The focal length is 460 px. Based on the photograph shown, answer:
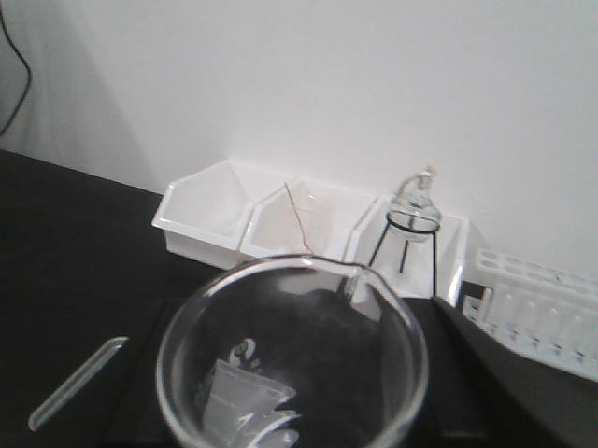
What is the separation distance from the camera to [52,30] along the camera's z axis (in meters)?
0.977

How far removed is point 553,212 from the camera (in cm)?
72.4

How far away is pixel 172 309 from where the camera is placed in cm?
10.4

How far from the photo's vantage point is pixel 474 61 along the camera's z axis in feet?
2.303

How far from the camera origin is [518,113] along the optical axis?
0.701m

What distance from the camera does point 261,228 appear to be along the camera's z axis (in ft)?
2.336

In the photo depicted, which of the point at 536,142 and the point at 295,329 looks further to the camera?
the point at 536,142

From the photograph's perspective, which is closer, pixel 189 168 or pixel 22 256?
pixel 22 256

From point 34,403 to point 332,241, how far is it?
49.7 cm

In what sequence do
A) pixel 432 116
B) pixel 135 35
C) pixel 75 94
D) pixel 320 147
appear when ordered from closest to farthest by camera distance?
pixel 432 116 < pixel 320 147 < pixel 135 35 < pixel 75 94

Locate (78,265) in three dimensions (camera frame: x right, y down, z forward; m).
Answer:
(-0.331, 0.084, 0.696)

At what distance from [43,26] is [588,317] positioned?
3.704 ft

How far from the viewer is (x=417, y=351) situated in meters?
0.096

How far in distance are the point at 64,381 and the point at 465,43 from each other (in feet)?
2.267

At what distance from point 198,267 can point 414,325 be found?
66.1 centimetres

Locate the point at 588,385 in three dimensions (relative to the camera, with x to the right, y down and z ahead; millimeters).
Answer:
(368, 225, 588)

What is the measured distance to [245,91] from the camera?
858 mm
